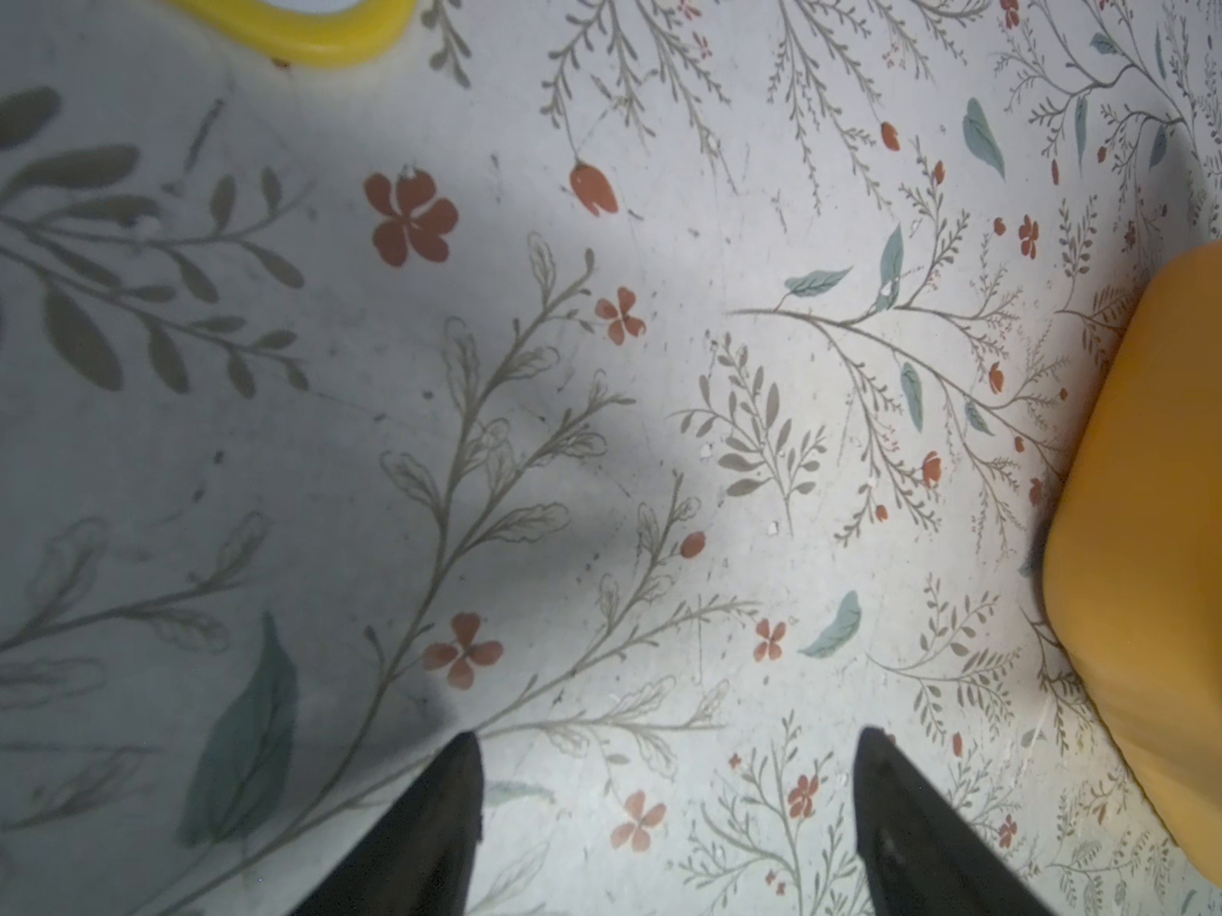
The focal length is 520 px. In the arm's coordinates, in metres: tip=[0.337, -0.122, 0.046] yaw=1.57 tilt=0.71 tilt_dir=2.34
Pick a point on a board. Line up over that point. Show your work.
Board: at (308, 39)
Where the gripper would land: (597, 695)
Gap right in the image: about -0.055 m
Gap up in the image: about 0.117 m
Image right, in the arm's axes = (cos(yaw), sin(yaw)) = (cos(1.57), sin(1.57)) = (0.001, 1.000)
Image up, in the arm's axes = (-sin(yaw), cos(yaw)) = (-1.000, 0.001)
Move = gap right * image right + gap up * image up = -0.055 * (0.001, 1.000) + 0.117 * (-1.000, 0.001) = (-0.117, -0.055) m
New position = tip + move = (0.337, -0.122) + (-0.117, -0.055) = (0.220, -0.177) m
Length of the move = sqrt((-0.117)^2 + (-0.055)^2) = 0.129 m
Lined up to begin with (within 0.02 m)? 0.129 >= 0.02, so no
